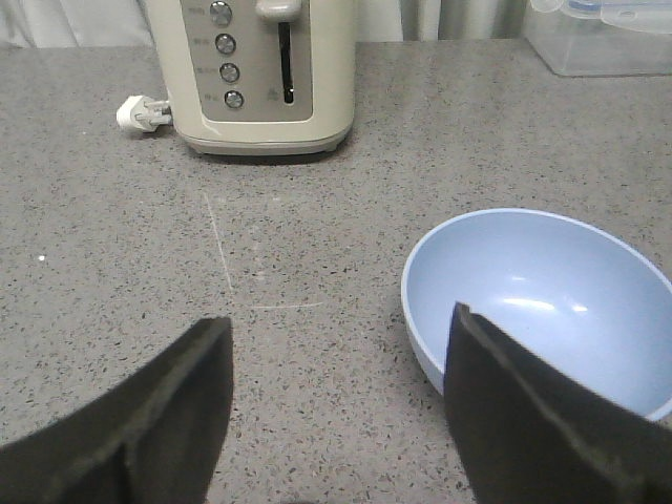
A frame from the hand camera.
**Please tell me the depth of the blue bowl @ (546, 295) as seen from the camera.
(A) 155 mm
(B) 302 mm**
B

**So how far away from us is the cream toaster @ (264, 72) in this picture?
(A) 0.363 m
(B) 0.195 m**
A

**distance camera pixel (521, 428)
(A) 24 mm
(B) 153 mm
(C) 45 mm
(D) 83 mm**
D

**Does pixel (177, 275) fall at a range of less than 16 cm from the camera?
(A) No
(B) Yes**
A

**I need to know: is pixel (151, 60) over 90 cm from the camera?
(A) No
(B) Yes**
A

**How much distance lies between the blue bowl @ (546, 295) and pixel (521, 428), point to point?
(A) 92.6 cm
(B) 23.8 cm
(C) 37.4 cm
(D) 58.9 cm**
B

